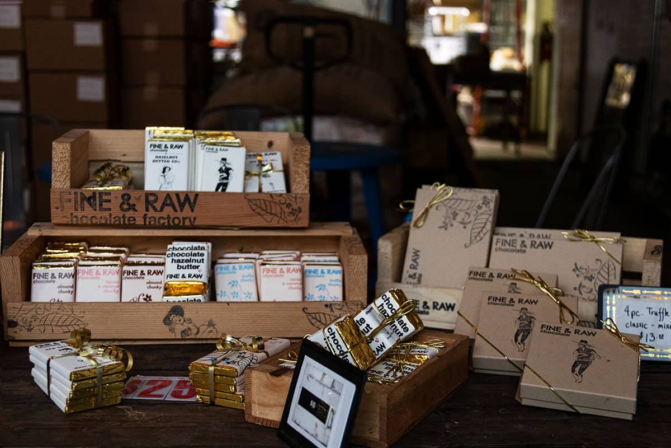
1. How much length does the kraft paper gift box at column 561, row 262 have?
0.19 m.
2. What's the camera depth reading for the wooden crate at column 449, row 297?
1.79 m.
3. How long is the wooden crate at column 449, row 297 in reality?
0.42 m.
